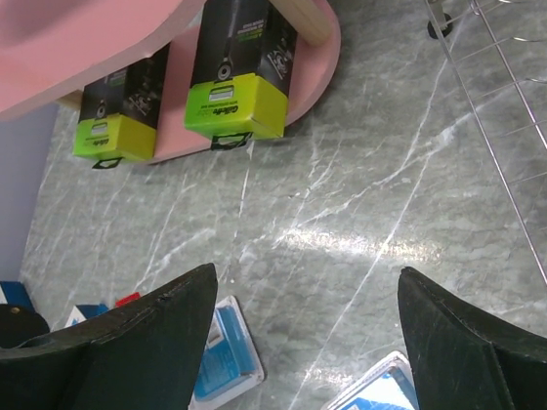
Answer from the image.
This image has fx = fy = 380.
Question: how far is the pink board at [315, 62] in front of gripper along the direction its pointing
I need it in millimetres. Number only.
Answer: 315

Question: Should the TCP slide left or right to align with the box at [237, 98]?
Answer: left

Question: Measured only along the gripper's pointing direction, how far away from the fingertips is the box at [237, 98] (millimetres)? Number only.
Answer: 262

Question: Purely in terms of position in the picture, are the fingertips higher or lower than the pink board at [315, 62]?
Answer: lower

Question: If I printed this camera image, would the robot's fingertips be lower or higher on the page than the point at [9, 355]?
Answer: higher

